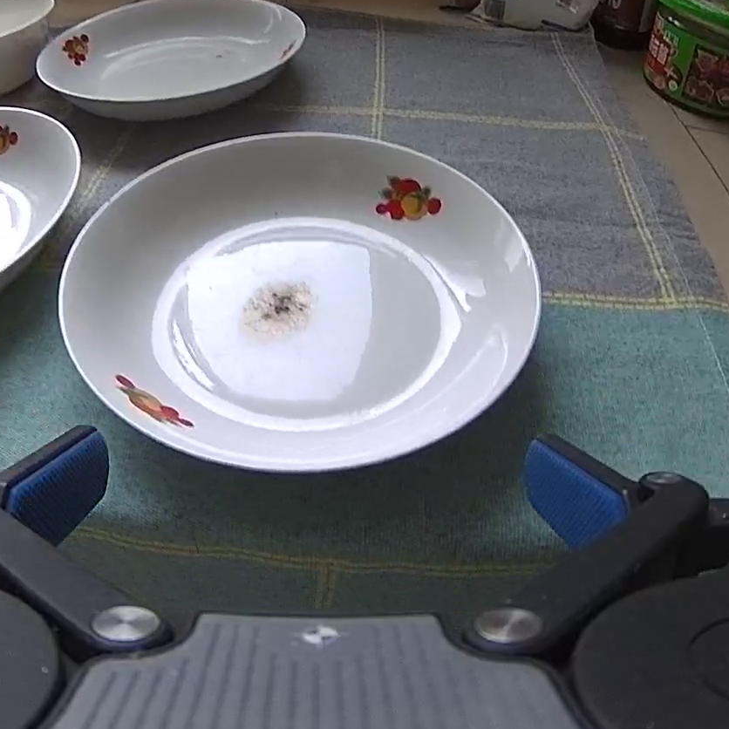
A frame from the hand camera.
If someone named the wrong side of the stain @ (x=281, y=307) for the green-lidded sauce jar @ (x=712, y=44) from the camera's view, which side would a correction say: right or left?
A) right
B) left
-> A
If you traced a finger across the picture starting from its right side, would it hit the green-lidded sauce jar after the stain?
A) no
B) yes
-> A
